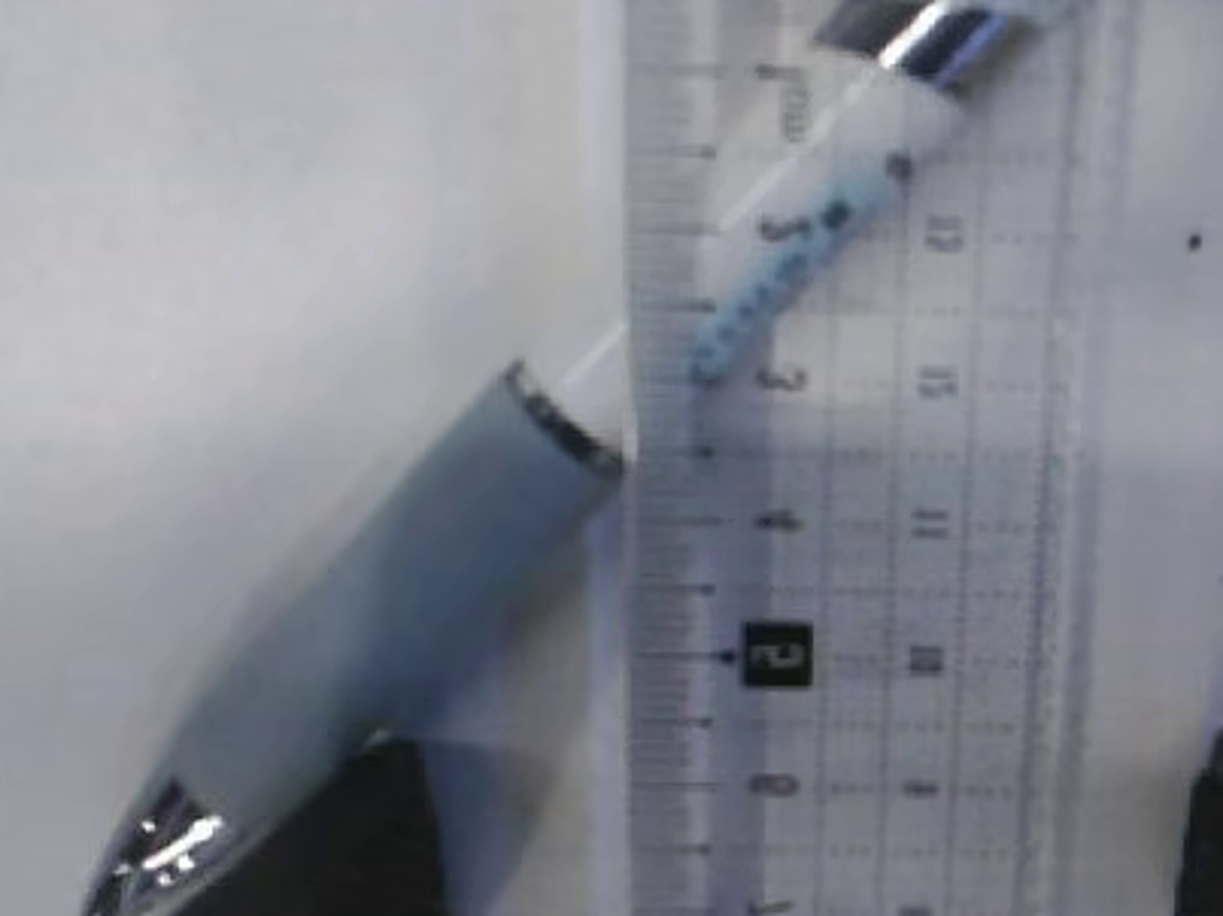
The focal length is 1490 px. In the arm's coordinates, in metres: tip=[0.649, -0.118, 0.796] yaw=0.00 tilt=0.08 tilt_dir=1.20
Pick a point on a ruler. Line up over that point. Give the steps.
Ruler: at (857, 517)
Going straight down, the gripper lands at: (806, 780)
Error right in the picture ≈ 0.004 m
Error up in the picture ≈ 0.026 m
Picture right, in the arm's axes = (cos(yaw), sin(yaw)) = (cos(0.00), sin(0.00)) = (1.000, 0.000)
Picture up, in the arm's axes = (-sin(yaw), cos(yaw)) = (0.000, 1.000)
Move = error right × picture right + error up × picture up = 0.004 × (1.000, 0.000) + 0.026 × (0.000, 1.000) = (0.004, 0.026) m
Goal = tip + move = (0.649, -0.118) + (0.004, 0.026) = (0.653, -0.092) m
Distance to move = √(0.004² + 0.026²) = 0.026 m
Lined up before the move (within 0.02 m)? 0.026 ≥ 0.02, so no
